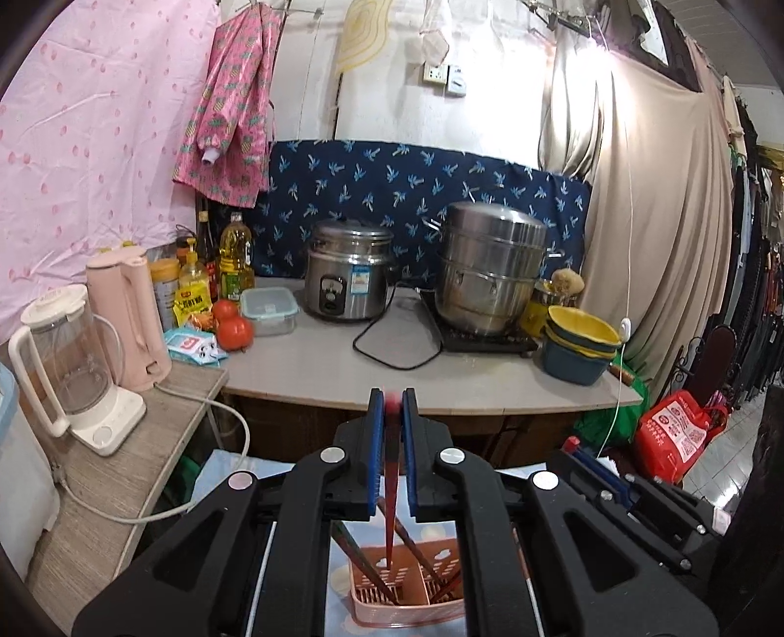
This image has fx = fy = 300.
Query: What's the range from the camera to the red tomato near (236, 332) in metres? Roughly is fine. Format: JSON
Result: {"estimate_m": 0.62}
